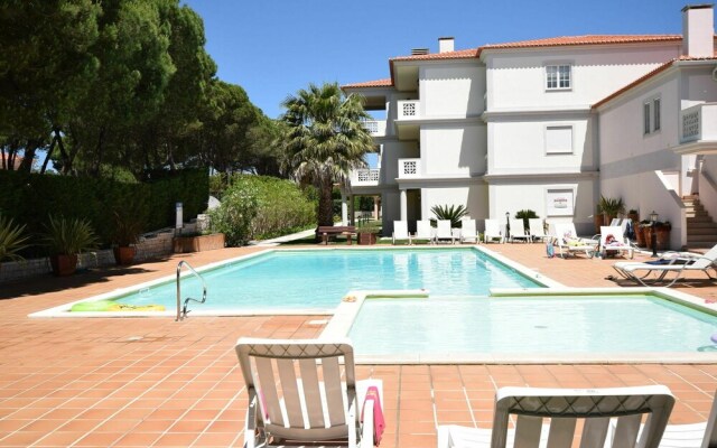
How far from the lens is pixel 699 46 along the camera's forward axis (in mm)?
22000

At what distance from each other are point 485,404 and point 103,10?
48.8 feet

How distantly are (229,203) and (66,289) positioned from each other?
12500 millimetres

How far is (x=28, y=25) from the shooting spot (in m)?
12.2

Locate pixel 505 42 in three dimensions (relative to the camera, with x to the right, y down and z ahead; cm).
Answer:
(702, -867, 2822)

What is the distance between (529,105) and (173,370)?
2443cm

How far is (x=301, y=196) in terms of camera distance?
127 feet

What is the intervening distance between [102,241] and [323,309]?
475 inches

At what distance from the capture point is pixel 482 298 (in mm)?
10211

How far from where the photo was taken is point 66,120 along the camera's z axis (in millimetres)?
14602

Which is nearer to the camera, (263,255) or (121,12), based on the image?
(121,12)

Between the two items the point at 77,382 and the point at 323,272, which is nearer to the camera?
the point at 77,382

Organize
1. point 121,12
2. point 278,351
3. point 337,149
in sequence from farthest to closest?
point 337,149, point 121,12, point 278,351

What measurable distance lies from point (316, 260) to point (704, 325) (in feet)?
45.2

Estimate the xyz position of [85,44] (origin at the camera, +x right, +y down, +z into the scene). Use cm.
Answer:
(-614, -405, 1334)

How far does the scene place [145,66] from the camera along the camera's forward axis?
1800 centimetres

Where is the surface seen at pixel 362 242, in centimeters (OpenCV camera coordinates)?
(16, 76, 2428)

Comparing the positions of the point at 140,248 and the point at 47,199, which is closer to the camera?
the point at 47,199

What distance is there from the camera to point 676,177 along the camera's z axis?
19219 mm

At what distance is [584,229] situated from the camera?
27.2 meters

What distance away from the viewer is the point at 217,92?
42.4m

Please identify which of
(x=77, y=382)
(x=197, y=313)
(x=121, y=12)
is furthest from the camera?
(x=121, y=12)

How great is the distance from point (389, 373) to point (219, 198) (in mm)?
32304
